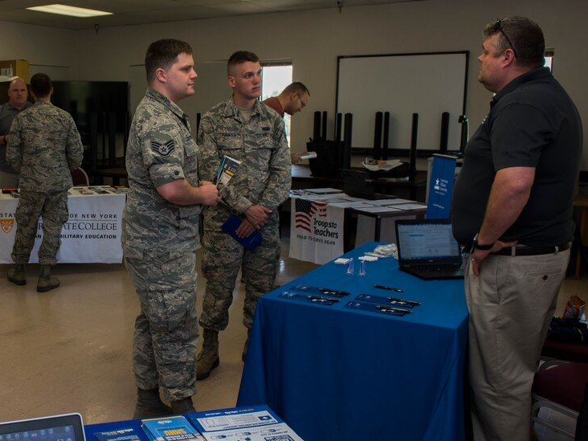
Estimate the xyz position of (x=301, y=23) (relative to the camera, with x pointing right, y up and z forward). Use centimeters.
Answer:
(10, 254, 830)

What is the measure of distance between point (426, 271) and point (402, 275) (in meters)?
0.11

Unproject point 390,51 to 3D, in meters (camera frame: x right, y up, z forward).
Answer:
(1.17, 2.05, 7.77)

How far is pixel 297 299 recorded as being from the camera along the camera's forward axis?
2391 mm

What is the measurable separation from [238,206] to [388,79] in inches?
198

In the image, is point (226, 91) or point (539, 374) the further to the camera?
point (226, 91)

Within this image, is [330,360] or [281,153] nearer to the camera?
[330,360]

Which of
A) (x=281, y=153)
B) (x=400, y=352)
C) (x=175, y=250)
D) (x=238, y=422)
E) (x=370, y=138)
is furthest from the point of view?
(x=370, y=138)

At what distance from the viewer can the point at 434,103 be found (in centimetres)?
759

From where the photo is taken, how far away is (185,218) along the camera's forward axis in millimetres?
2643

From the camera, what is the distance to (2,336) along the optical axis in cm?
413

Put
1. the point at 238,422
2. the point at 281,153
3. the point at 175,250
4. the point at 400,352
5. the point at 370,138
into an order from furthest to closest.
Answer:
the point at 370,138
the point at 281,153
the point at 175,250
the point at 400,352
the point at 238,422

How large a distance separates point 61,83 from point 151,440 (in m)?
9.00

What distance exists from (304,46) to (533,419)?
6.70 m

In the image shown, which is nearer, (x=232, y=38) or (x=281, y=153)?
(x=281, y=153)

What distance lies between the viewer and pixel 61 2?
7.71 m

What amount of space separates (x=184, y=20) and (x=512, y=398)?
8124mm

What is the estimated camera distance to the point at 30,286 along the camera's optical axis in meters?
5.28

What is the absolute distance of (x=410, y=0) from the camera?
7.44m

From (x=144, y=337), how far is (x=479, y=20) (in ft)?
19.1

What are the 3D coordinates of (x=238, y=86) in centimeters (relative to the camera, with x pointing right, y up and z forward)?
(-29, 69, 330)

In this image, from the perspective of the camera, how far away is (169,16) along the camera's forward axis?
8.83 meters

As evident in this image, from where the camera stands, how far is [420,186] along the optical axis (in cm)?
678
